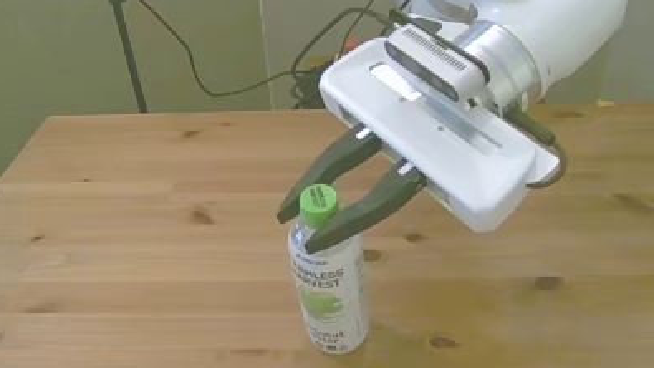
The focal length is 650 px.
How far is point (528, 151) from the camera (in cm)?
46.7
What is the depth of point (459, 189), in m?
0.462
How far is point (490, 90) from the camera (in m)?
0.493
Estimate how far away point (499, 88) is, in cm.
49.5
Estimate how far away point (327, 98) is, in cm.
56.5
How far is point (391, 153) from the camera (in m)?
0.530
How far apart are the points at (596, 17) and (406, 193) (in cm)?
21.3
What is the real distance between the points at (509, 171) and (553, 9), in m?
0.146
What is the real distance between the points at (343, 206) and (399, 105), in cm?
9.8
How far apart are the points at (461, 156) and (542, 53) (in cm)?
11.1
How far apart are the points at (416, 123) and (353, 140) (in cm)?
5.2
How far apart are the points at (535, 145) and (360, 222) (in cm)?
14.1
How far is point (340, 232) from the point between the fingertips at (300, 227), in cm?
3.2
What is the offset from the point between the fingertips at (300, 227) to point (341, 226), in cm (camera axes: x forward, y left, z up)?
-1.4, -3.2, 0.3
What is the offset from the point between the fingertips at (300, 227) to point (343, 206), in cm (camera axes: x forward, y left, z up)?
-1.1, -3.3, 1.7
